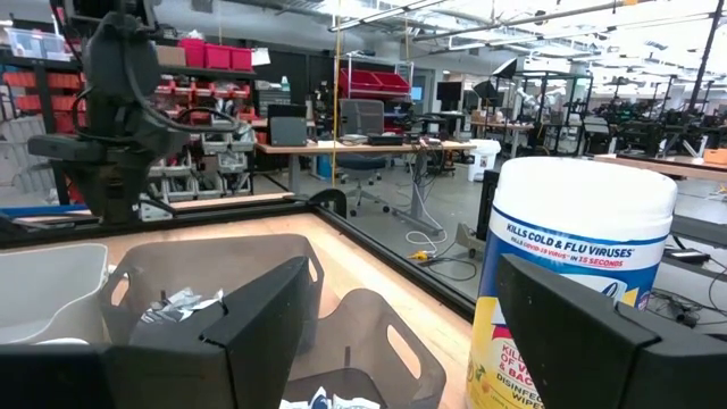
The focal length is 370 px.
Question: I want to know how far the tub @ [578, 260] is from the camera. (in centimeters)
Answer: 21cm.

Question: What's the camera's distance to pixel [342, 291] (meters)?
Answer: 0.49m.

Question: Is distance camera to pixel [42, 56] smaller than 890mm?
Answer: No.

